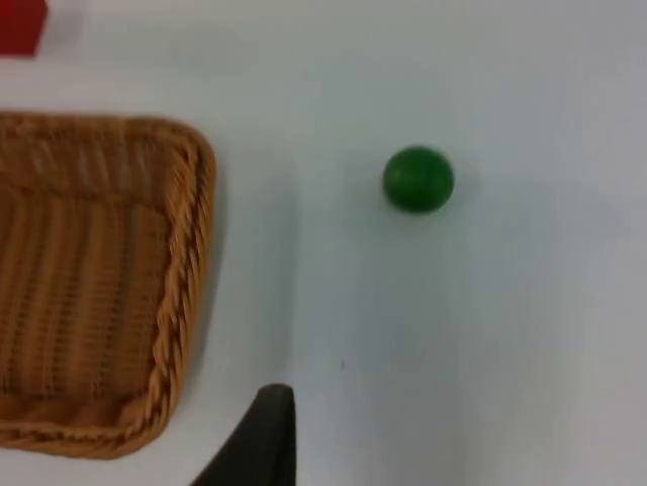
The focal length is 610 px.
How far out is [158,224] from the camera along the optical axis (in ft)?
1.281

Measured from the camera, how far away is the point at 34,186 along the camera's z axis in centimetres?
39.7

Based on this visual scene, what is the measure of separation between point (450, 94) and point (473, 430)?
0.231 m

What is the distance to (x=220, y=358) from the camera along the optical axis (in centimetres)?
37.2

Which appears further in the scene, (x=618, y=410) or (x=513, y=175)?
(x=513, y=175)

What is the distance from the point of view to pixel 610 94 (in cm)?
43.8

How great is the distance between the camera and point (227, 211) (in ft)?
1.336

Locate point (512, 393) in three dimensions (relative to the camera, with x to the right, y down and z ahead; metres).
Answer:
(0.111, 0.078, 0.363)

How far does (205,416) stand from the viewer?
1.182ft

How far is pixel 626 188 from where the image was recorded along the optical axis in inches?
16.15

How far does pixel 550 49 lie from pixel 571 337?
216 millimetres

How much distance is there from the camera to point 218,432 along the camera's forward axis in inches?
14.06

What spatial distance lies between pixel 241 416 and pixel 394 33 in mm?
295

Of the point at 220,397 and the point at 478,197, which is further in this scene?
the point at 478,197

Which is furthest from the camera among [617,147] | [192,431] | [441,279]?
[617,147]

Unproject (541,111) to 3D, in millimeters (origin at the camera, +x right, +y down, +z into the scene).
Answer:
(152, -104, 433)

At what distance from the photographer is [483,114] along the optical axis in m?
0.432

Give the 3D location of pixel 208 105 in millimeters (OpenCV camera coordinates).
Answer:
(-80, -110, 437)

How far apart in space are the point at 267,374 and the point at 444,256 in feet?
0.439

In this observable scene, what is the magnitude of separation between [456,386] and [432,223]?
10.6 centimetres

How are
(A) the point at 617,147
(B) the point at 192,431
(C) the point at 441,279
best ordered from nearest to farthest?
(B) the point at 192,431 → (C) the point at 441,279 → (A) the point at 617,147

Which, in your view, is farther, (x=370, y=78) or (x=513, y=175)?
(x=370, y=78)

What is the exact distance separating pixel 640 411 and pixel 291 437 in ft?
1.060
